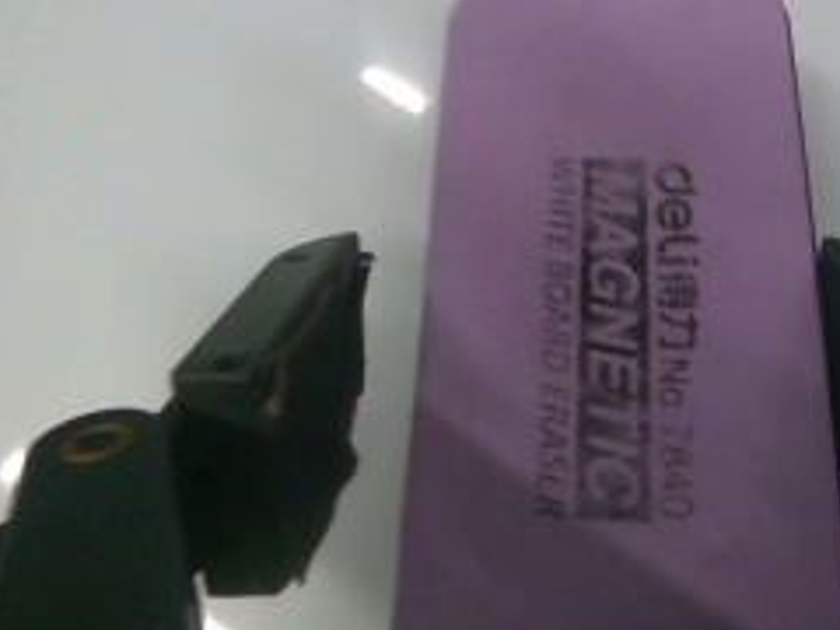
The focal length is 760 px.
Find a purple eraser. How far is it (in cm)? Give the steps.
Pixel: (628, 537)
Opposite edges: (425, 322), (817, 322)
Size in the image = 817 - 425 = 392 px
Actual size ≈ 4.2 cm
Depth = focal length * actual size / size in the image = 760 * 4.2 / 392 = 8.1 cm
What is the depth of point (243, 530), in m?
0.07
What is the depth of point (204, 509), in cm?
7.0
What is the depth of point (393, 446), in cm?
12.2
